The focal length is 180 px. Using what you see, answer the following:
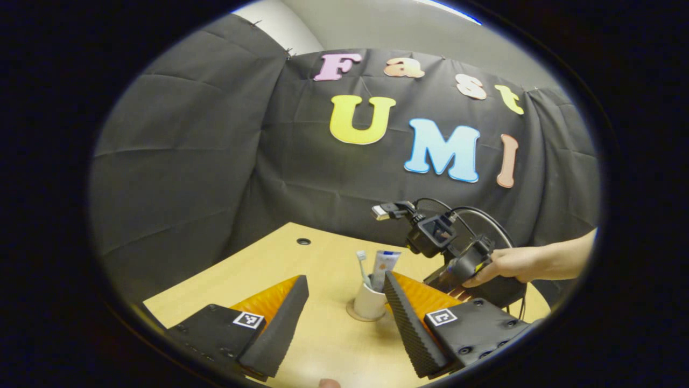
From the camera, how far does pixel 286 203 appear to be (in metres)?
0.97

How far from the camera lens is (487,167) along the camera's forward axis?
793mm

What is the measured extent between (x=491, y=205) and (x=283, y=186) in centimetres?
131.1

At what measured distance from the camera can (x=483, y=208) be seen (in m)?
0.82

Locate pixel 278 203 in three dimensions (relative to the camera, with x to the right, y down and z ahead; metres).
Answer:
(-0.417, 0.038, 0.977)

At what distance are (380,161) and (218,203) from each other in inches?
39.22

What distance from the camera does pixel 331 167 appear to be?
0.94 metres

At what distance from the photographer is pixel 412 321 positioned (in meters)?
0.07

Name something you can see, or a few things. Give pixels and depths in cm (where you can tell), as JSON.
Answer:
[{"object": "coaster", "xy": [352, 312], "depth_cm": 35.1}, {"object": "counter", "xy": [323, 334]}]

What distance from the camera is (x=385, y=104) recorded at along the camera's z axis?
876mm

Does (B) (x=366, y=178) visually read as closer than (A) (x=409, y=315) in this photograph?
No

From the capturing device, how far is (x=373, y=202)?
0.92 m

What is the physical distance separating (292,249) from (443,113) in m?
1.18

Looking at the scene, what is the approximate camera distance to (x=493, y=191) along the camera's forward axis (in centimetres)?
79.7

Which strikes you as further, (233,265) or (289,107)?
(289,107)

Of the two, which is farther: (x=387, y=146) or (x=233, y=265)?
(x=387, y=146)

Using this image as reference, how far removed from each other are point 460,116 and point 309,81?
1051 millimetres

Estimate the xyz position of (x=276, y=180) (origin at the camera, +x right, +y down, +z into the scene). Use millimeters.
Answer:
(-424, -116, 973)
